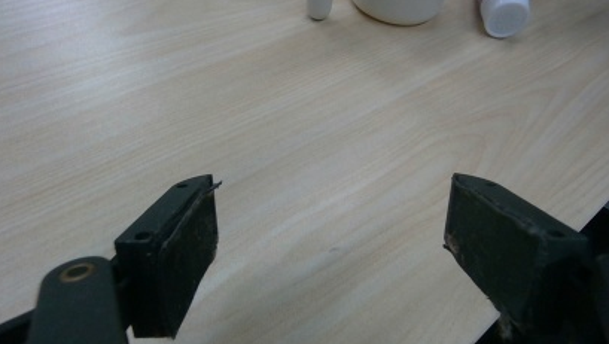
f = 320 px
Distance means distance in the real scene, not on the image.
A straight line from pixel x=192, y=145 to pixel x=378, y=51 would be 13.6 centimetres long.
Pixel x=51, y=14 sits 20.7 centimetres from the camera.
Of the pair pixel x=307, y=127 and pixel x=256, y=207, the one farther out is pixel x=307, y=127.
